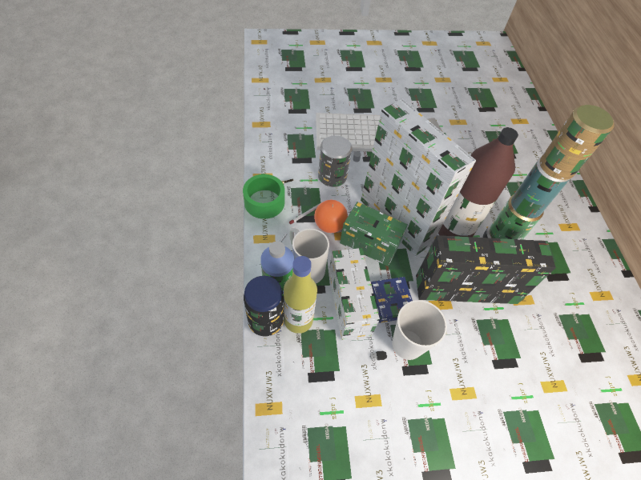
Of the bottle at pixel (481, 186) and point (56, 142), the more remote from the camera is point (56, 142).
From where the picture was taken, the box at pixel (390, 298) is about 36 inches away.
The cup at pixel (418, 329) has a depth from the camera of 35 inches.
